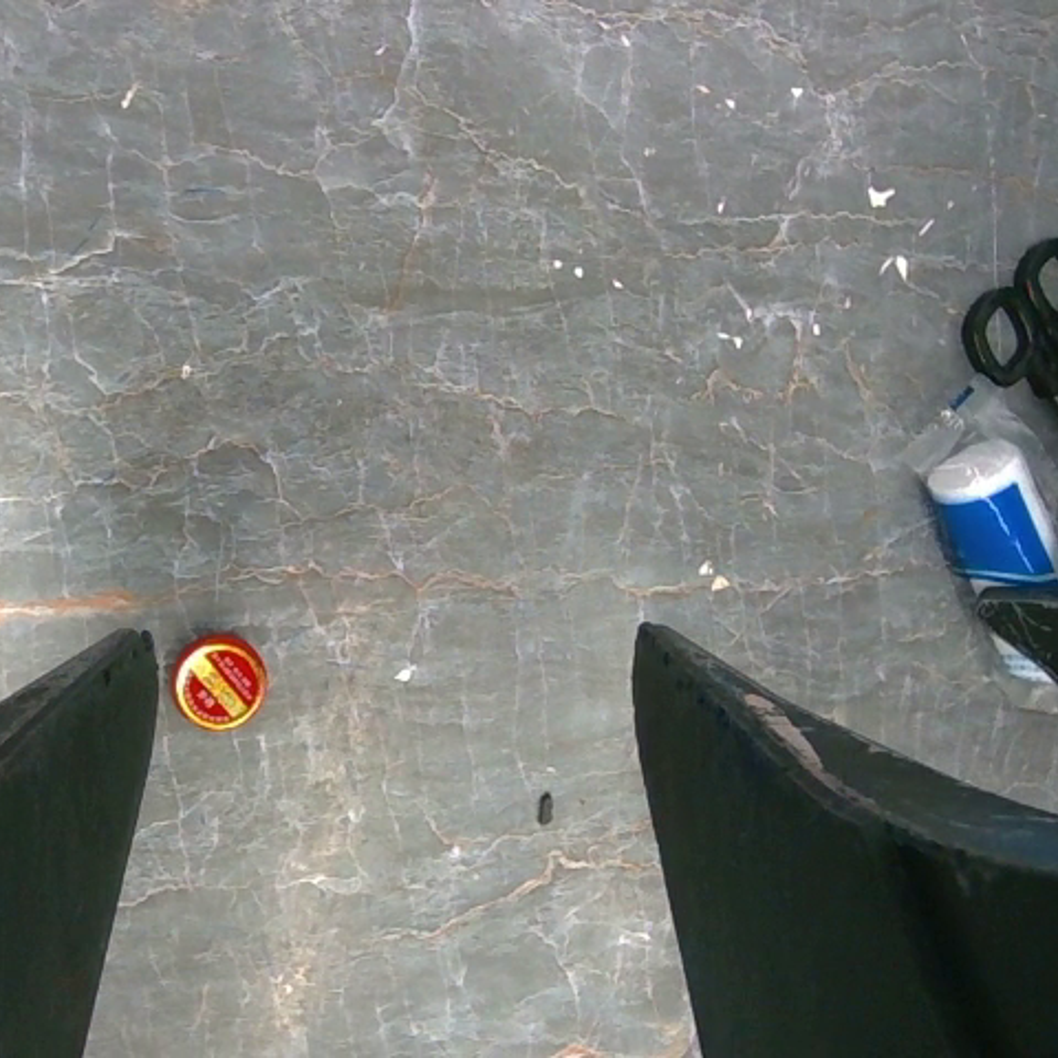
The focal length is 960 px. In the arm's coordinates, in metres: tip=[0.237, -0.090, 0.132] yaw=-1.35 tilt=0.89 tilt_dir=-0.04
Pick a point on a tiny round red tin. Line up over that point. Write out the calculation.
Tiny round red tin: at (221, 682)
Going straight down, the gripper lands at: (260, 584)
Offset right in the image ~ -0.012 m
Offset up in the image ~ -0.026 m
Image right, in the arm's axes = (cos(yaw), sin(yaw)) = (cos(-1.35), sin(-1.35)) = (0.219, -0.976)
Image up, in the arm's axes = (-sin(yaw), cos(yaw)) = (0.976, 0.219)
Move = offset right * image right + offset up * image up = -0.012 * (0.219, -0.976) + (-0.026) * (0.976, 0.219) = (-0.028, 0.006) m
Target = tip + move = (0.237, -0.090) + (-0.028, 0.006) = (0.209, -0.084) m
Length of the move = sqrt((-0.028)**2 + 0.006**2) = 0.029 m
Lined up to begin with (within 0.02 m)? 0.029 >= 0.02, so no
